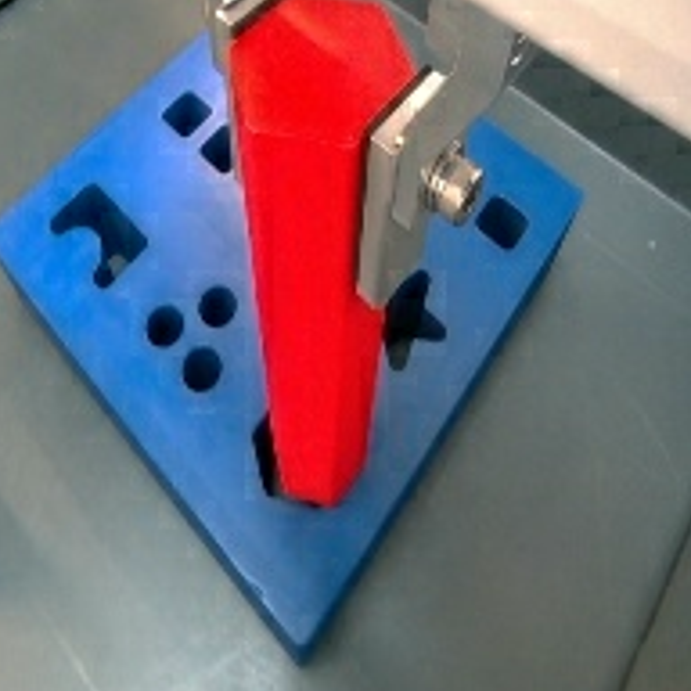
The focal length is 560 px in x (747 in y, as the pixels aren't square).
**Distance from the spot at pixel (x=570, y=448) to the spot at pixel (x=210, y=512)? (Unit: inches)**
7.5 in

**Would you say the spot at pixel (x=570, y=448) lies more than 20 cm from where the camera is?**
yes

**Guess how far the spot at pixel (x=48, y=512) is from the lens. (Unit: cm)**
27.4 cm

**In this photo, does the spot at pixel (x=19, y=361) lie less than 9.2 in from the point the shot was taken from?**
no

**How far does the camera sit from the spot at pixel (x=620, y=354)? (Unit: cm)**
33.2 cm

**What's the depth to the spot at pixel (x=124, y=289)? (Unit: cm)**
26.9 cm

